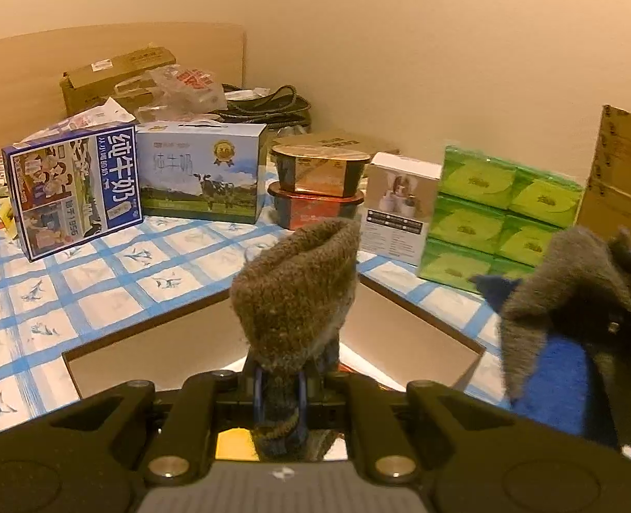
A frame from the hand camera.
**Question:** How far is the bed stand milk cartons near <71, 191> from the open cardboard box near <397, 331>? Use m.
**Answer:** 0.640

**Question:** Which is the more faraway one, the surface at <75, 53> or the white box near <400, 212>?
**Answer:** surface at <75, 53>

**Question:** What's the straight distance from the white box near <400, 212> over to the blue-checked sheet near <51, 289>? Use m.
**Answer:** 0.648

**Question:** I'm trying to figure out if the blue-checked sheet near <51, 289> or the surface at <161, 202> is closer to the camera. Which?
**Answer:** blue-checked sheet near <51, 289>

